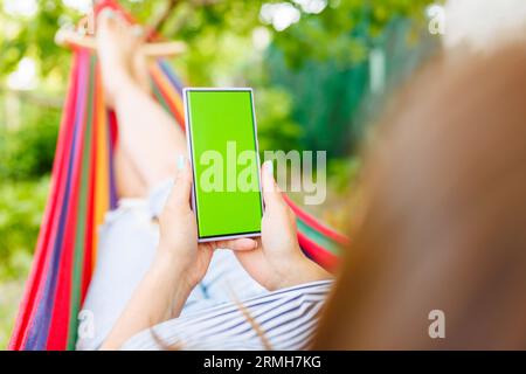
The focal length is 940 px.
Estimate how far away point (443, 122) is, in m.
0.70
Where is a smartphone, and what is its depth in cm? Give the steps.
Location: (223, 161)
Edges: (217, 88), (230, 237)
Size in the image = √((230 - 217)² + (237 - 88)²) = 150 px
Physical size ≈ 15.3 cm
Depth = focal length × physical size / size in the image = 940 × 15.3 / 150 = 95.9 cm
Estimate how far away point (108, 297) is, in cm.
125.3
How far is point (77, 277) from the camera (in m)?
1.31
